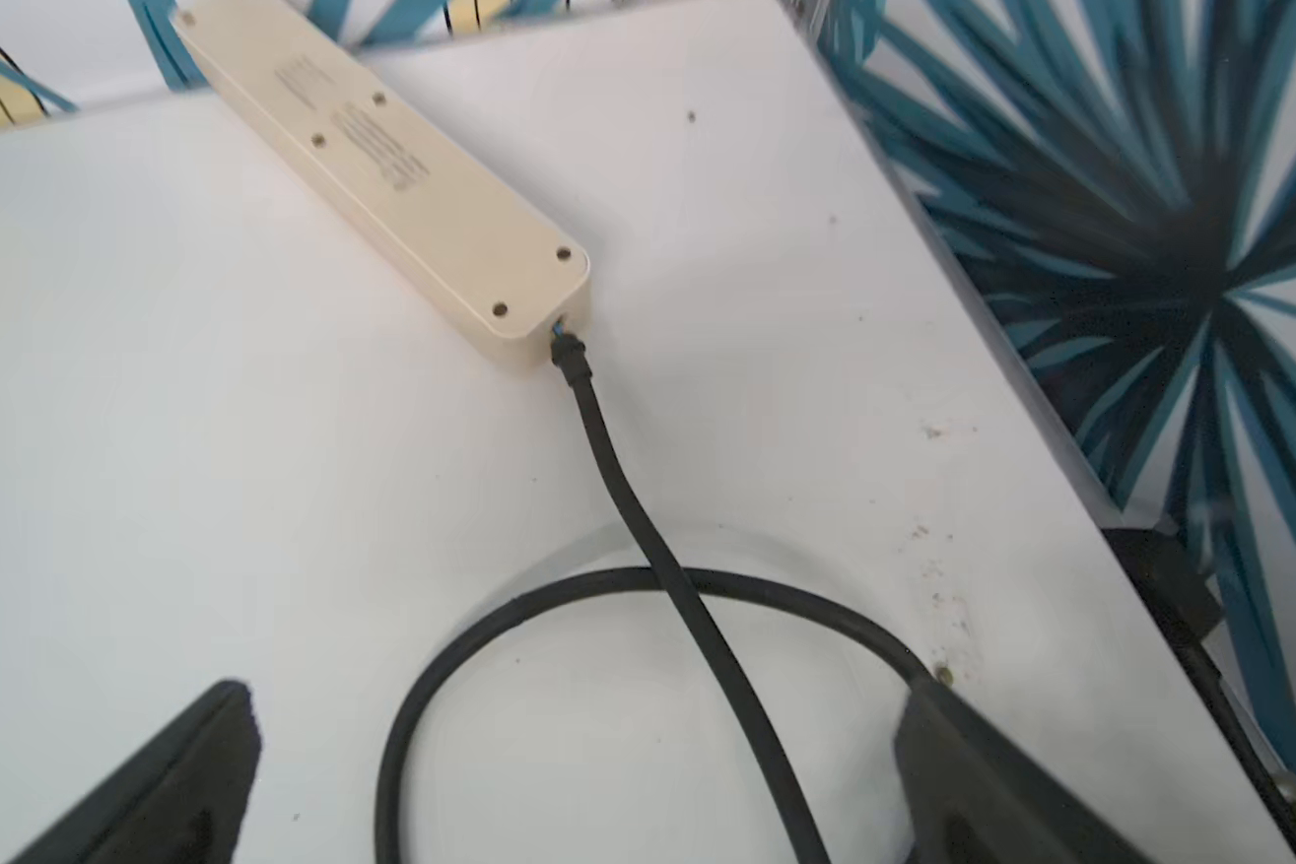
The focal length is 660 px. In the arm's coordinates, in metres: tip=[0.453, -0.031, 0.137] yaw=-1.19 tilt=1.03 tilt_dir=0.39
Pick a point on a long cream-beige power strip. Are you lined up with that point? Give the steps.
Long cream-beige power strip: pixel (379, 161)
Where the gripper would land if lowered straight down: (584, 756)
Error right in the picture ≈ -0.084 m
Error up in the picture ≈ 0.196 m
Picture right, in the arm's axes = (cos(yaw), sin(yaw)) = (cos(-1.19), sin(-1.19)) = (0.372, -0.928)
Picture up, in the arm's axes = (-sin(yaw), cos(yaw)) = (0.928, 0.372)
Move = error right · picture right + error up · picture up = -0.084 · (0.372, -0.928) + 0.196 · (0.928, 0.372) = (0.151, 0.151) m
Goal = tip + move = (0.453, -0.031) + (0.151, 0.151) = (0.604, 0.120) m
Length of the move = √(0.151² + 0.151²) = 0.214 m
Lined up (within 0.02 m)? 0.214 ≥ 0.02, so no
